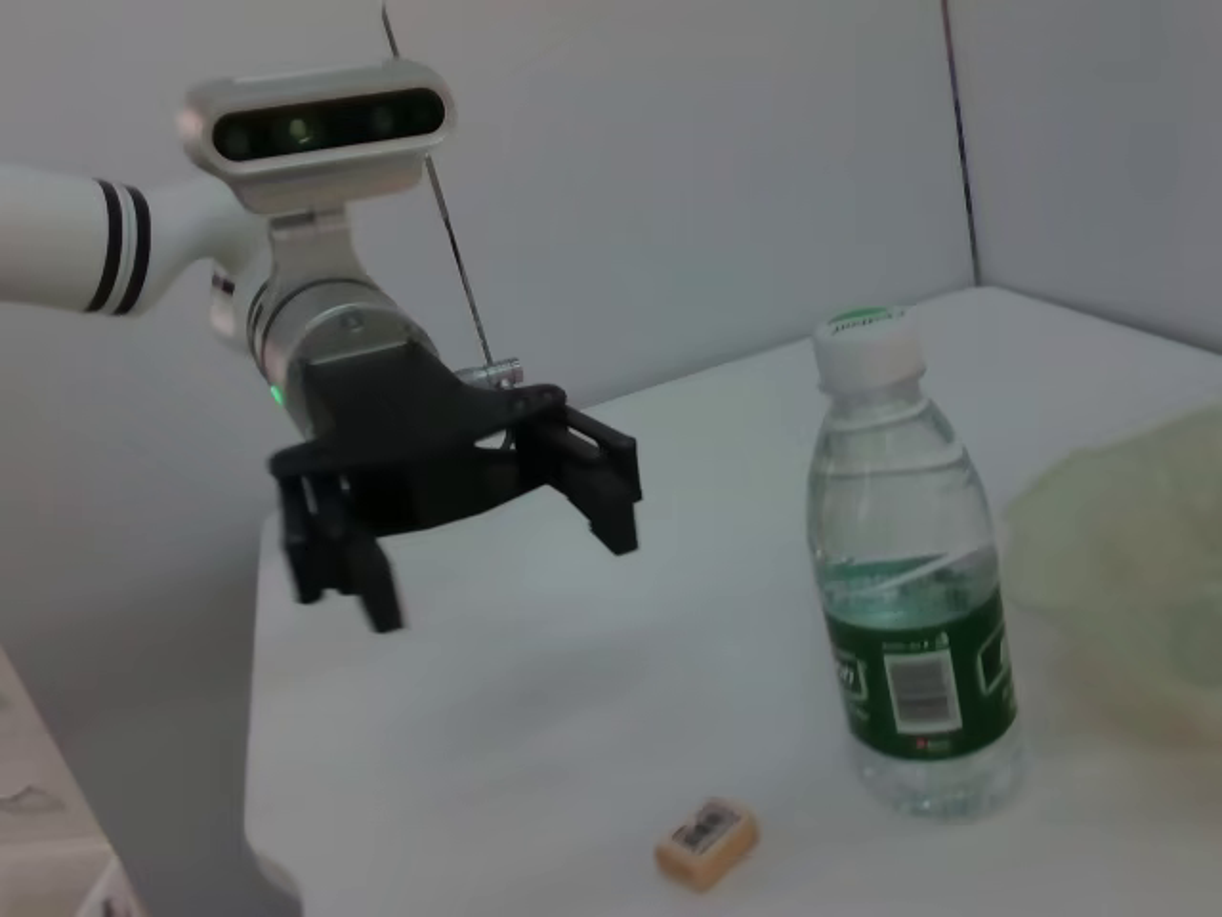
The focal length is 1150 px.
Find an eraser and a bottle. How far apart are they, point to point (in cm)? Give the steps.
Eraser: pixel (705, 841), depth ≈ 40.5 cm
Bottle: pixel (917, 652), depth ≈ 37.7 cm
Offset across the image ≈ 9.7 cm
Depth offset = 40.5 − 37.7 = 2.8 cm
Total distance = √(offset across the image² + depth offset²) = √(9.7² + 2.8²) = 10.1 cm
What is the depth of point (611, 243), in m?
0.881
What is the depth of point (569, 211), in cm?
86.6
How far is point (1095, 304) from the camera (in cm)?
82.8
